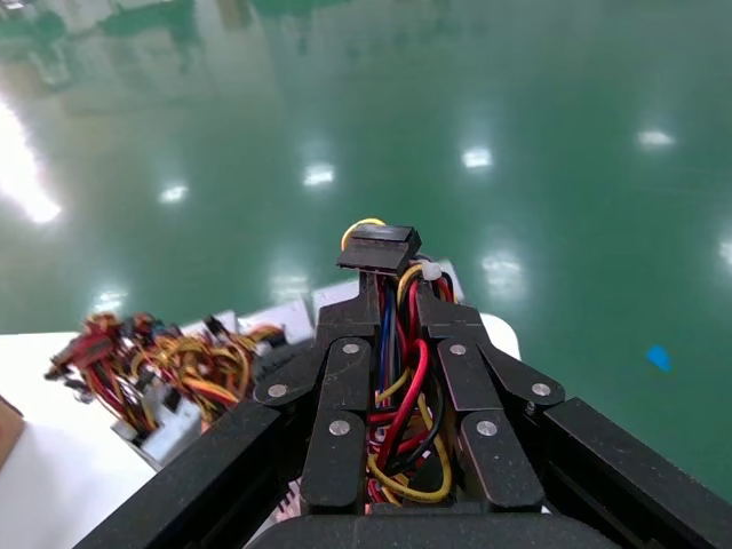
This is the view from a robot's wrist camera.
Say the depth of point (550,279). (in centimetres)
Approximately 139 centimeters.
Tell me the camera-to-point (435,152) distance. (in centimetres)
Approximately 193 centimeters.
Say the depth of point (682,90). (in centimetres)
Approximately 194 centimeters.
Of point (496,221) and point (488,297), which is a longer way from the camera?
Point (496,221).
